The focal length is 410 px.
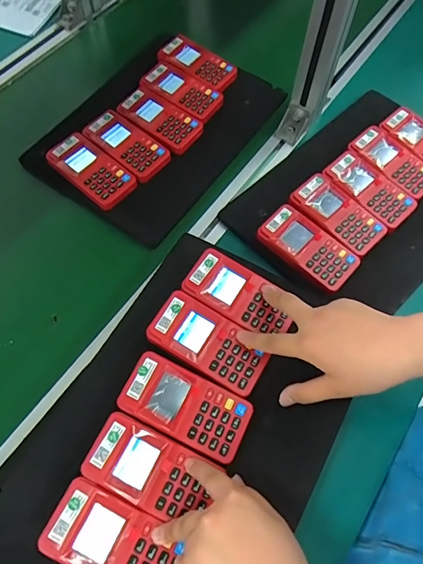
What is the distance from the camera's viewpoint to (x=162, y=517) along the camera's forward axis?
356 millimetres

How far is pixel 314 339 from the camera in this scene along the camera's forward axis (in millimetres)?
354

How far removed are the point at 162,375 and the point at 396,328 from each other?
21.6 centimetres

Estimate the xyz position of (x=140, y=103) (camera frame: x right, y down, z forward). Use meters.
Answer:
(-0.106, -0.266, 0.608)

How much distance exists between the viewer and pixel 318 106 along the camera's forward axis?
593 millimetres

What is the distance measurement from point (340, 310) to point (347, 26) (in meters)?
0.391

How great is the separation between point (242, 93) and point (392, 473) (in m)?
0.549

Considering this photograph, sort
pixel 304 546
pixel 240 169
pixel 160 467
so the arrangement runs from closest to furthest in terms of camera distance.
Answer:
1. pixel 160 467
2. pixel 304 546
3. pixel 240 169

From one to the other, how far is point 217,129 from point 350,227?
250 millimetres

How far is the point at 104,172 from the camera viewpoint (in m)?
0.550

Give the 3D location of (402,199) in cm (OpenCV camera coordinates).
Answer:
(25.0, -10.7, 53.4)

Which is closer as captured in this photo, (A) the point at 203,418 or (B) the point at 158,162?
(A) the point at 203,418

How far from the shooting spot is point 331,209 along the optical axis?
0.528 meters

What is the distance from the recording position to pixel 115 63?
0.808 m

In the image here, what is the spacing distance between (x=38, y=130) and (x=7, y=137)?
0.060 meters

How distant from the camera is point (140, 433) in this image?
38.0 centimetres

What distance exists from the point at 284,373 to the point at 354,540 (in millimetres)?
188

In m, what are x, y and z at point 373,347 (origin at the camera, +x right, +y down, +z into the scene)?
(0.131, 0.053, 0.332)

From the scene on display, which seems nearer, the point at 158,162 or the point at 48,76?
the point at 158,162

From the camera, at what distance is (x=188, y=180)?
1.929ft

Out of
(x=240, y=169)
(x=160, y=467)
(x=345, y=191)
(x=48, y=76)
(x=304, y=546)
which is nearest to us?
(x=160, y=467)

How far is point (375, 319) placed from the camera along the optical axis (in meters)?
0.348

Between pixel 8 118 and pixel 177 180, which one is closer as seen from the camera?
pixel 177 180
